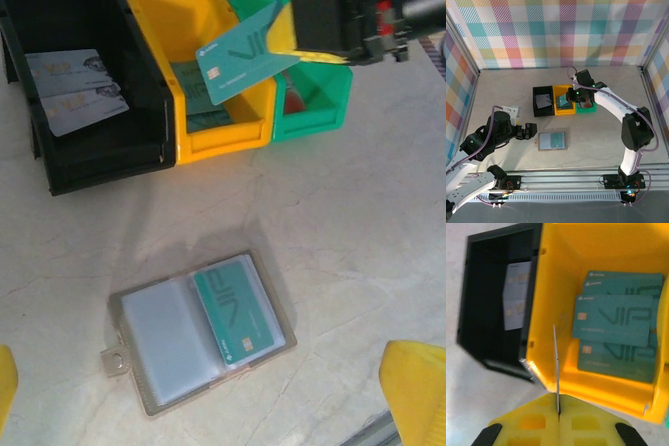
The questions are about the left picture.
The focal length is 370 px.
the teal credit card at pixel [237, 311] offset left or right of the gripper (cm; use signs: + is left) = -4
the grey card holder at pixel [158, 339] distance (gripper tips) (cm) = 24
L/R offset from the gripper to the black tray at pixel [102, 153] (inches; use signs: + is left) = +3
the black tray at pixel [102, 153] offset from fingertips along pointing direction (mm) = 242
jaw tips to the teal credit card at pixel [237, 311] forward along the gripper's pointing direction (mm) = 204
